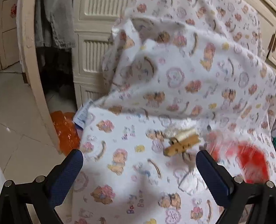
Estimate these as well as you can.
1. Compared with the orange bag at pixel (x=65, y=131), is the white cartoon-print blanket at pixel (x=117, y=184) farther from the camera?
no
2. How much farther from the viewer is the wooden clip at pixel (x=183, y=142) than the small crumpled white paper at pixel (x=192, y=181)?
about 3.4 centimeters
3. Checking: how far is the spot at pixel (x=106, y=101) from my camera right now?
about 26.2 centimeters
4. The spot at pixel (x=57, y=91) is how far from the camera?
about 96.7 centimeters
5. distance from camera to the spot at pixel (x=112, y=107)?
about 27.6 centimeters
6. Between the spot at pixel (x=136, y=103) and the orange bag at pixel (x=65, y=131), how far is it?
about 48.4 centimeters
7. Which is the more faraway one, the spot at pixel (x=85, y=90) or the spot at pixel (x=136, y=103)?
the spot at pixel (x=85, y=90)
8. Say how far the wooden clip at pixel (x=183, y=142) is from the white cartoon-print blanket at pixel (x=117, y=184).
about 13.4 centimeters
